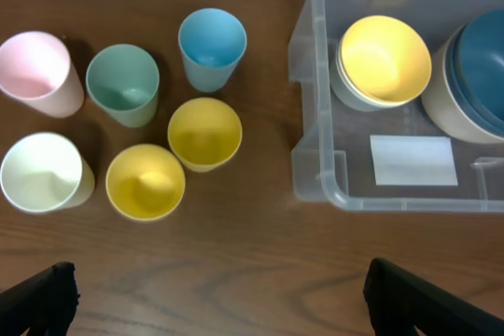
- Horizontally speaking, is the yellow bowl near x=205, y=125 right of the tool tip? Answer yes or no.
- No.
- Give me the in-plane correction for aiming the gripper at the green cup near x=122, y=74. [inches] Round it.
- Left by 4 inches; up by 1 inch.
- Gripper-to-pink cup near x=35, y=76 alignment offset, please. [inches] Round it.
- Left by 8 inches; up by 1 inch.
- What's the along-axis gap between the gripper tips and the yellow bowl near x=205, y=125 (inches)? Round it.
- Approx. 11 inches.
